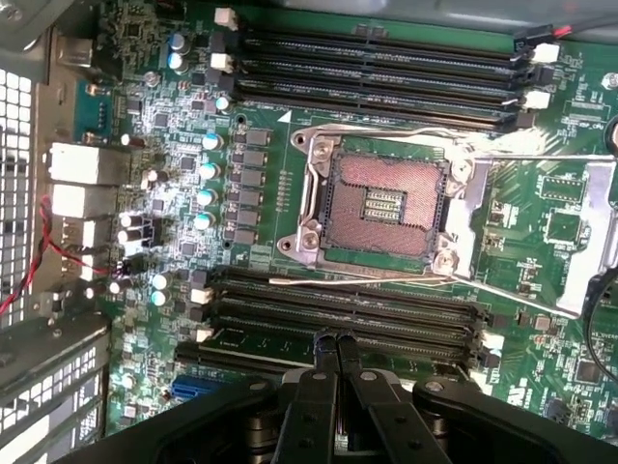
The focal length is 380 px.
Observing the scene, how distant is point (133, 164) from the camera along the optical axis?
206 mm

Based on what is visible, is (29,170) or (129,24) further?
(129,24)

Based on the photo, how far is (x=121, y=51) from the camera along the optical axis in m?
0.199

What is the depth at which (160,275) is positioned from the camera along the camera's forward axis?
0.204m

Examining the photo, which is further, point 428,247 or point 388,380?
point 428,247

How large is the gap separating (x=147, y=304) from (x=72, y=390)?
54 millimetres

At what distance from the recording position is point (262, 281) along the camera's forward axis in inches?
7.97

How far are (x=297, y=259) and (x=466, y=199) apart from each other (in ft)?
0.295

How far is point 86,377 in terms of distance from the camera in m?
0.201

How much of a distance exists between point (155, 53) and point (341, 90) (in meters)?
0.100

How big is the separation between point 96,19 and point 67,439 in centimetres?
21.9

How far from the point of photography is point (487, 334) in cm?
18.4

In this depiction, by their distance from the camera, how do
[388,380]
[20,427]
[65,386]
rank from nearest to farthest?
[388,380] → [20,427] → [65,386]

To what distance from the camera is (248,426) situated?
0.095 m

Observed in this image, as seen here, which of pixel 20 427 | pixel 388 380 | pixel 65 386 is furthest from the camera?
pixel 65 386

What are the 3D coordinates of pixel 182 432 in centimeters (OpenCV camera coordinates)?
(-2.7, 4.2, 8.0)

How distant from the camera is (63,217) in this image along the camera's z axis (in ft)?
0.622

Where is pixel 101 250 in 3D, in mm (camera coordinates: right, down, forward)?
(-113, 8, 207)

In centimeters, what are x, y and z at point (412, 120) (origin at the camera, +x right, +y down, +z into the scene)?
(5.2, -5.8, 18.9)

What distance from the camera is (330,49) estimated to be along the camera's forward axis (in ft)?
0.615

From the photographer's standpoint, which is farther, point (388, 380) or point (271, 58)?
point (271, 58)

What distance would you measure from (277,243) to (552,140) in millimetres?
147

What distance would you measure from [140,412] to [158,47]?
0.675 feet
